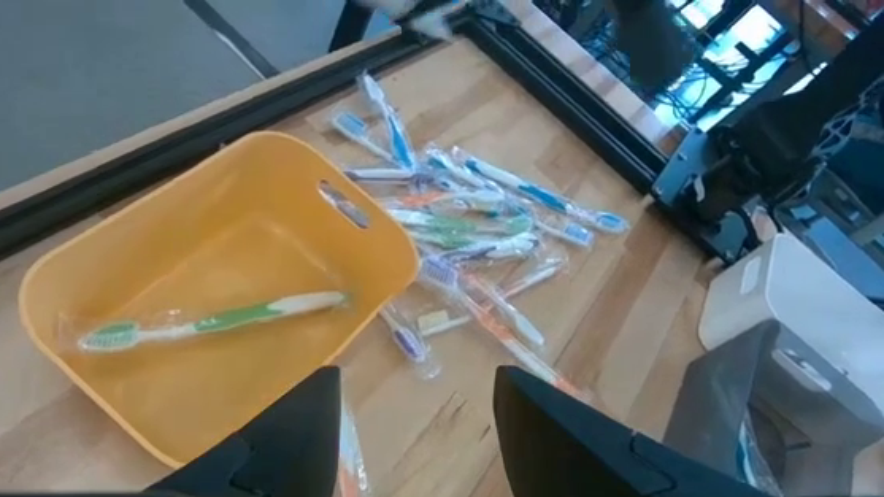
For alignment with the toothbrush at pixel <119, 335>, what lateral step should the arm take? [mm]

Probably 162 mm left.

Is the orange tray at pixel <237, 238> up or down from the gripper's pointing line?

Move the gripper down.

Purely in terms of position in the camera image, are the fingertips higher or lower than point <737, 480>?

The fingertips are higher in the camera image.

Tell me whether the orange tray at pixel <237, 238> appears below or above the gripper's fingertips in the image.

The orange tray at pixel <237, 238> appears above the gripper's fingertips in the image.

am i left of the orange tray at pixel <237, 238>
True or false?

false

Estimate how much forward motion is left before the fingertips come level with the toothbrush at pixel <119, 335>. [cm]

Looks like 17.4 cm.

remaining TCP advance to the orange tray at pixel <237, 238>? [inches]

It's 11.0 in.

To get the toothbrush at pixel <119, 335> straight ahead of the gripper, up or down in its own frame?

It's down.

